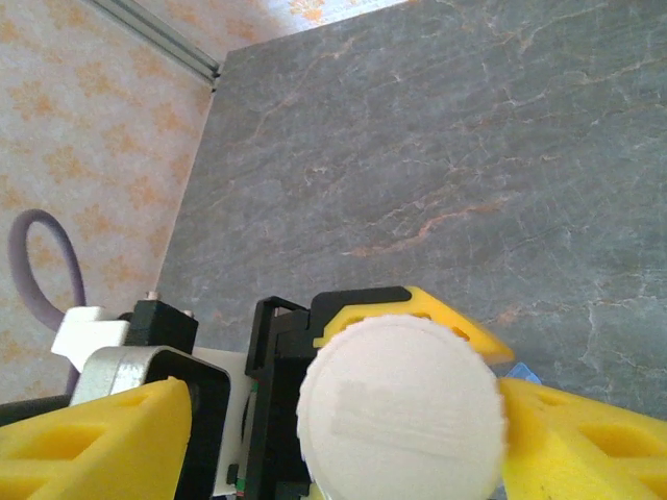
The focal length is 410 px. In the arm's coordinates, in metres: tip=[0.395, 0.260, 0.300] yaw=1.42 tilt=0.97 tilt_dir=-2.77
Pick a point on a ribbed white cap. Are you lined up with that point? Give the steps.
Ribbed white cap: at (401, 408)
Where the gripper would land if lowered straight down: (339, 399)
Error right in the picture ≈ 0.021 m
Error up in the picture ≈ -0.001 m
Picture right, in the arm's axes = (cos(yaw), sin(yaw)) = (cos(1.42), sin(1.42)) = (0.150, 0.989)
Picture up, in the arm's axes = (-sin(yaw), cos(yaw)) = (-0.989, 0.150)
Move = error right × picture right + error up × picture up = 0.021 × (0.150, 0.989) + (-0.001) × (-0.989, 0.150) = (0.004, 0.021) m
Goal = tip + move = (0.395, 0.260) + (0.004, 0.021) = (0.399, 0.281) m
Distance to move = √(0.004² + 0.021²) = 0.021 m
Lined up (within 0.02 m)? 0.021 ≥ 0.02, so no
